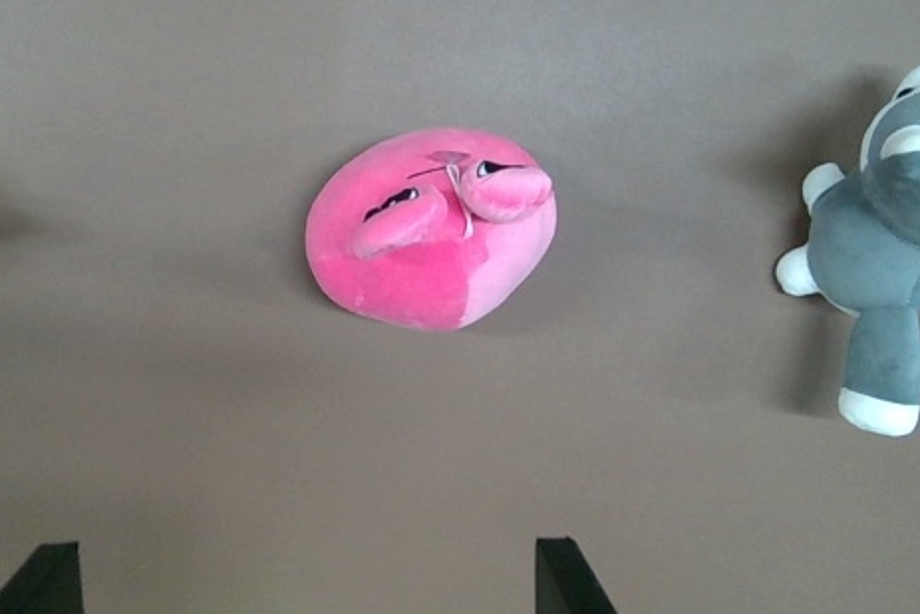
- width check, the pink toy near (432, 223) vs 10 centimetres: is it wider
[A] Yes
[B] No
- [A] Yes
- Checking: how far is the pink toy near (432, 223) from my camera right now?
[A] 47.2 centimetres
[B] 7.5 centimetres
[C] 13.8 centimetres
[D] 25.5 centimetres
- [A] 47.2 centimetres
